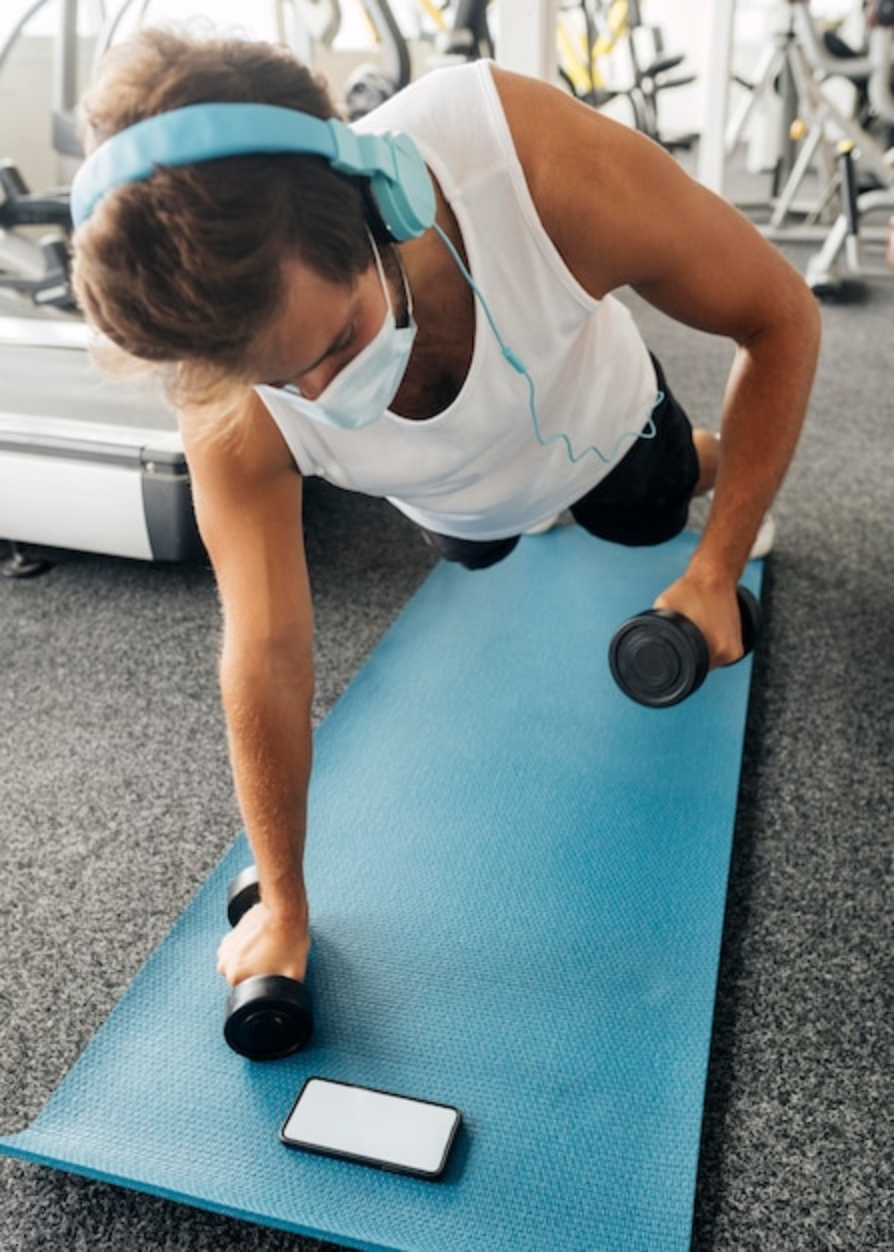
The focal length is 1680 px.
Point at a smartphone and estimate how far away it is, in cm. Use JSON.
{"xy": [373, 1127], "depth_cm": 137.7}
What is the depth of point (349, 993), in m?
1.513
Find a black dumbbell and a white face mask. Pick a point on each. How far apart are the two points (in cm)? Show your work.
Black dumbbell: at (265, 997), depth: about 141.3 cm
White face mask: at (365, 373), depth: about 128.7 cm
Offset across the image: about 51.4 cm
Depth offset = 141.3 - 128.7 = 12.6 cm
Distance = sqrt(offset across the image^2 + depth offset^2) = sqrt(51.4^2 + 12.6^2) = 52.9 cm
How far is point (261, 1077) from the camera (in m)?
1.430
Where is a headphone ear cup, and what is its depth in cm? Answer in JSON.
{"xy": [405, 191], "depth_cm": 120.3}
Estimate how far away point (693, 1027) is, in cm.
146.6
